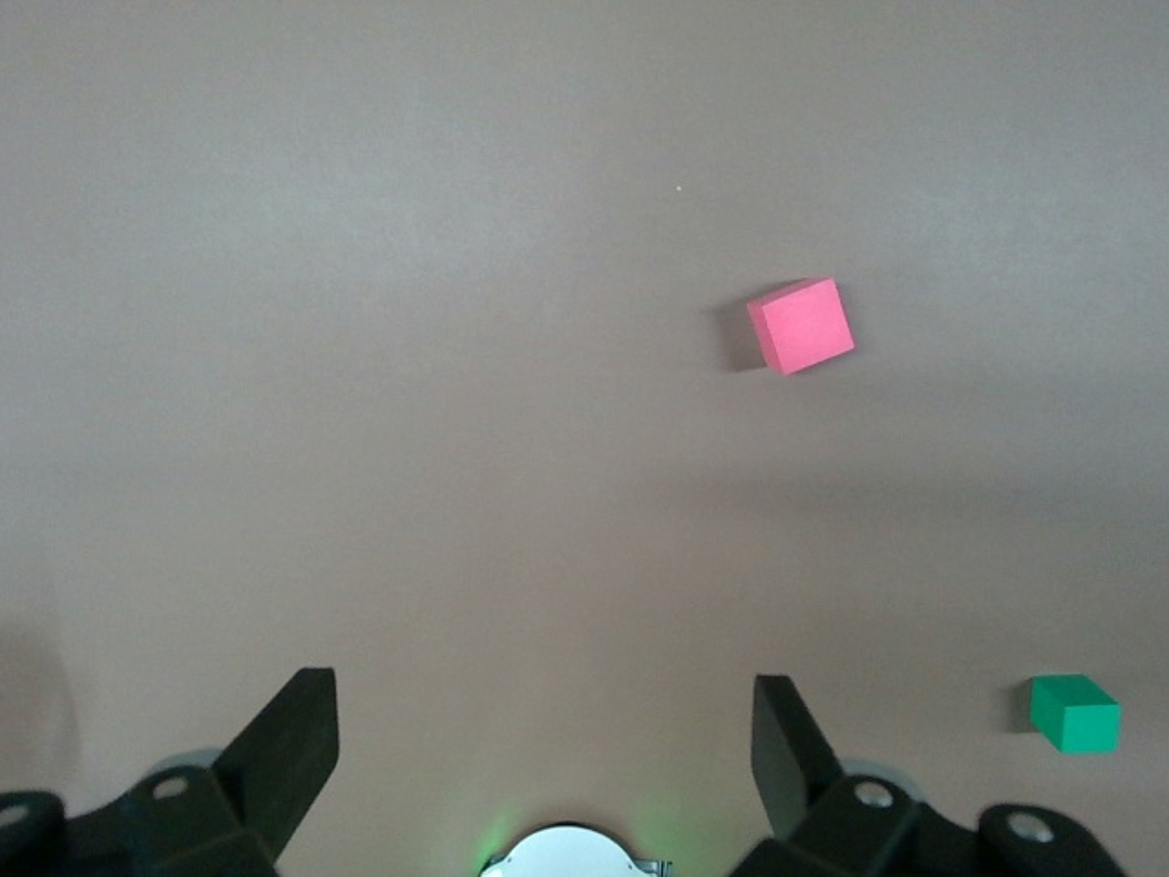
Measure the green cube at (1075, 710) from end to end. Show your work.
True size ≈ 6.8 cm
Edge pixels: (1075, 676), (1075, 751)
Size in the image = 751 − 676 = 75 px
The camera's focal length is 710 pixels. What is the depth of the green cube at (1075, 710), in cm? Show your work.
Distance = focal length × true size / size in the image = 710 × 6.8 / 75 = 64.4 cm
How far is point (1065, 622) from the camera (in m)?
0.671
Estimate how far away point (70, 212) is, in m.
0.613
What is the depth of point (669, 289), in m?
0.613
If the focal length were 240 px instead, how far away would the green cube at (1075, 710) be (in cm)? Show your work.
Distance = focal length × true size / size in the image = 240 × 6.8 / 75 = 21.8 cm
